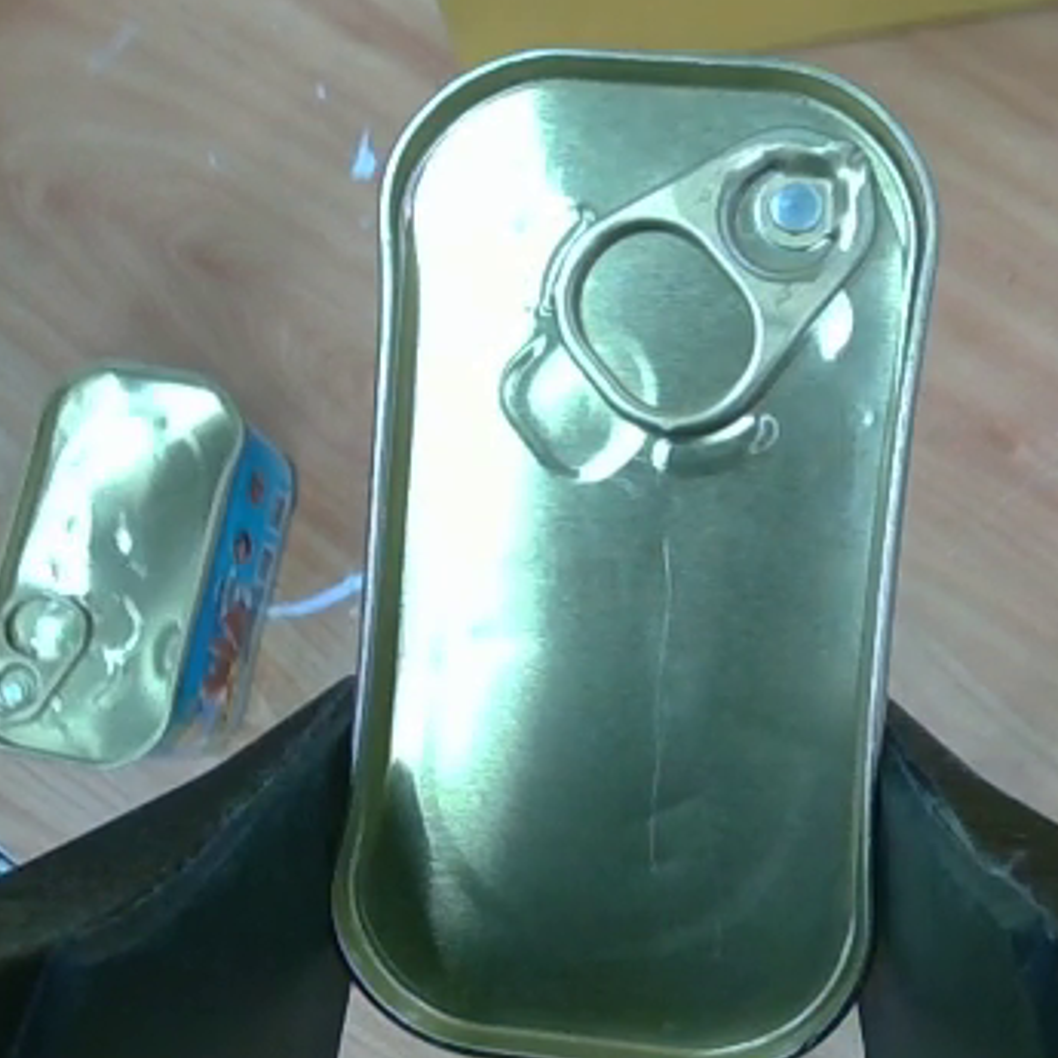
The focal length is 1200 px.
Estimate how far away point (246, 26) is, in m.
0.380
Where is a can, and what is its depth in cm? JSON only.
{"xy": [148, 541], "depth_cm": 29.9}
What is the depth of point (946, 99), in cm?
36.7
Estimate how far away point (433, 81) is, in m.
0.374
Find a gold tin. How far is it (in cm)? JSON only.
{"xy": [657, 265], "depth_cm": 11.9}
